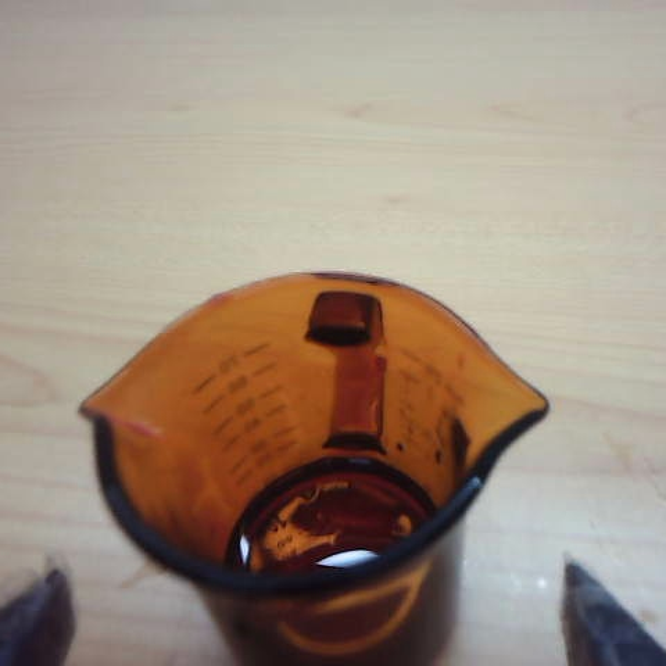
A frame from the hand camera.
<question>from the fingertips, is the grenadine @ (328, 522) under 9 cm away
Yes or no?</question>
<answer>Yes.</answer>
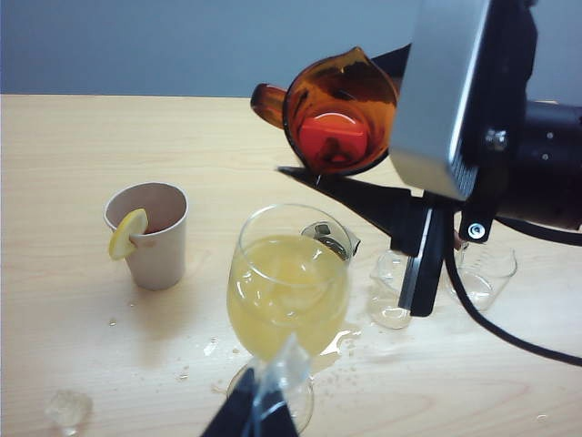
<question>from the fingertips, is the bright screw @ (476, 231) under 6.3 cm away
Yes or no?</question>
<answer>No.</answer>
